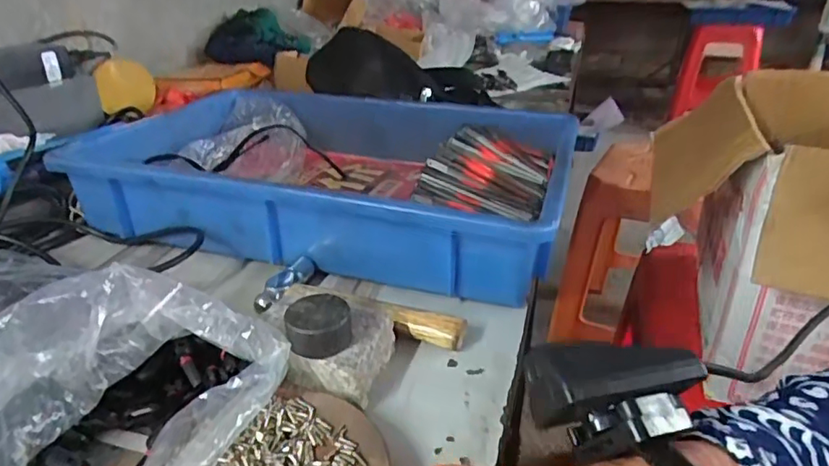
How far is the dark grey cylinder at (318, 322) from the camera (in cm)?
33.1
